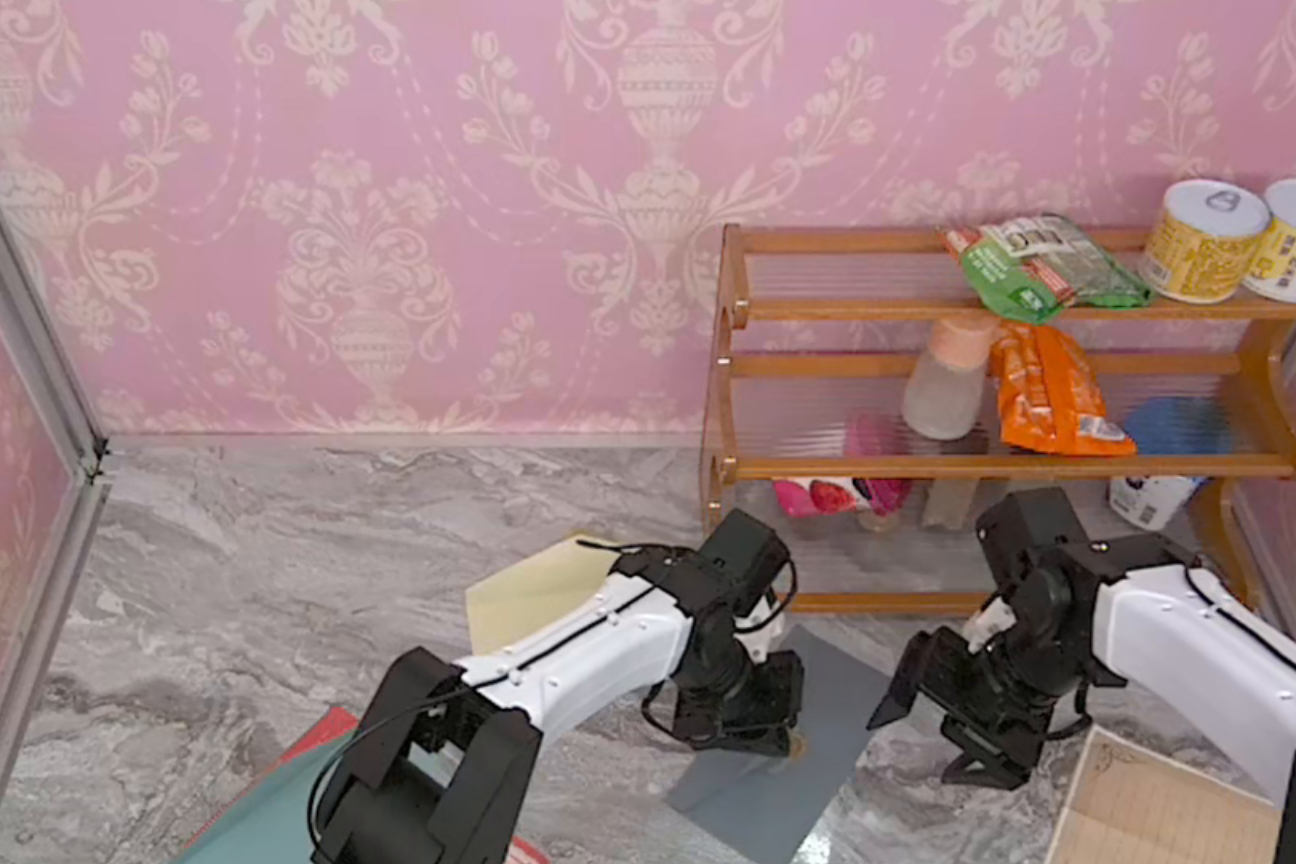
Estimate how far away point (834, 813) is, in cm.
96.7
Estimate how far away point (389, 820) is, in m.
0.63
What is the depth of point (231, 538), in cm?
115.2
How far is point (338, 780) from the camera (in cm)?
64.5
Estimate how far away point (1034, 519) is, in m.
0.78
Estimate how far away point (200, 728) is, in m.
1.02
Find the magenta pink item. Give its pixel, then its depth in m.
(794, 495), 1.104 m
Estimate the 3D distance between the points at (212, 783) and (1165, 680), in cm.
72.5
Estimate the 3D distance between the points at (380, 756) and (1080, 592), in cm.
40.8
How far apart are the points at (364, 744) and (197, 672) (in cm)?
47.4
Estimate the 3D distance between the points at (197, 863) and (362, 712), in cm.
17.8
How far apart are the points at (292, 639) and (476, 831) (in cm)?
52.0
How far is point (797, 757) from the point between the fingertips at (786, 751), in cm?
1.2
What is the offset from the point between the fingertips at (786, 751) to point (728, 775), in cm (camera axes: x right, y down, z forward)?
-5.0, 1.8, -1.1
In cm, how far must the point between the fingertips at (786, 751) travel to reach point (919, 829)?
12.2
